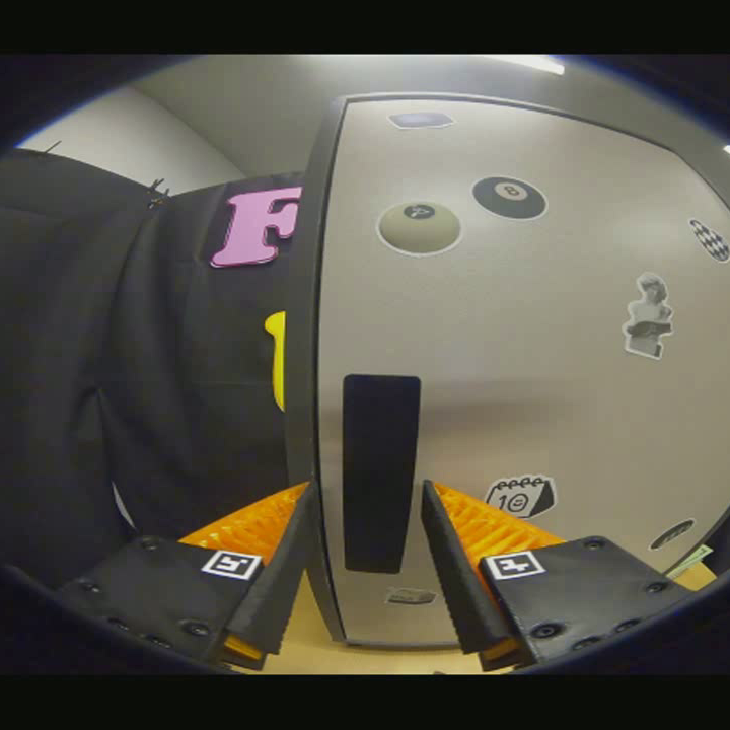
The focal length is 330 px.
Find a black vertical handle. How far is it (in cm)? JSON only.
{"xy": [379, 470], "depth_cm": 17.2}
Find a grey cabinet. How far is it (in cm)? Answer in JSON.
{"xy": [552, 385], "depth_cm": 15.1}
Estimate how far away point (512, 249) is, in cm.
14.4
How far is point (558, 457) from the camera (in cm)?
15.7
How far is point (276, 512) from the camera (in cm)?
12.6
